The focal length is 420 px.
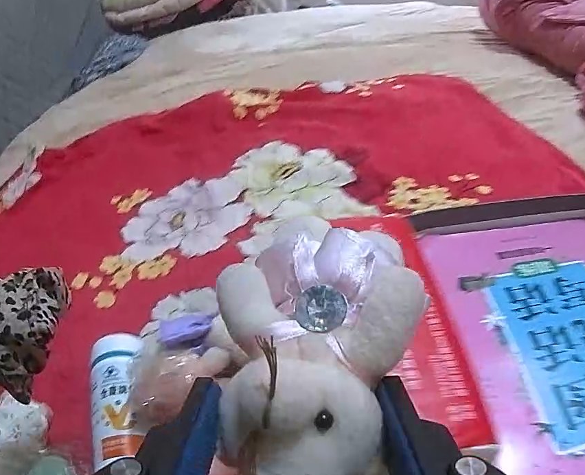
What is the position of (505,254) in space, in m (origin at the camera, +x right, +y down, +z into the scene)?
(0.195, 0.012, 0.353)

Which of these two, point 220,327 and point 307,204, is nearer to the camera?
point 220,327

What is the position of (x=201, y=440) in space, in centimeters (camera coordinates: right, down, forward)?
(-2.2, 4.8, 9.1)

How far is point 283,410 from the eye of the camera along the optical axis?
95mm

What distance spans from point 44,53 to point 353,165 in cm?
122.5

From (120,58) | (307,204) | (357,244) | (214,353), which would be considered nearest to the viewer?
(357,244)

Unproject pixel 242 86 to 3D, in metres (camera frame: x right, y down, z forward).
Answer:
(-0.107, -0.325, 0.857)

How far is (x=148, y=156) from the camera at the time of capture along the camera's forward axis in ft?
2.040

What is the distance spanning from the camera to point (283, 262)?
138mm

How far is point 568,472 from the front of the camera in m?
0.192

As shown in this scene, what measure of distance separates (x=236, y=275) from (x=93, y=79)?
4.583 ft

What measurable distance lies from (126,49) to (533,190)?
1.527 meters

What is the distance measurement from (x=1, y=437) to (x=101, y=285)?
0.199m

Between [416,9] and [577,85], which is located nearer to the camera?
[577,85]

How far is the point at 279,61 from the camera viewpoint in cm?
98.6

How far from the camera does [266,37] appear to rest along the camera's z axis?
127.6 cm

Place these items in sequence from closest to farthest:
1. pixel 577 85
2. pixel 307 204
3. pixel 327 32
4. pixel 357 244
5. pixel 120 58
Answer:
pixel 357 244, pixel 307 204, pixel 577 85, pixel 327 32, pixel 120 58

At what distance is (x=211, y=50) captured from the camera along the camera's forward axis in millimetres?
1233

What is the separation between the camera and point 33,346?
0.141 m

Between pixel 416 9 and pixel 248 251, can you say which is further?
pixel 416 9

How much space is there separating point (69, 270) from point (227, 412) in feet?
1.333

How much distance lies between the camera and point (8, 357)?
5.38 inches

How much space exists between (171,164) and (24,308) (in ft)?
1.546
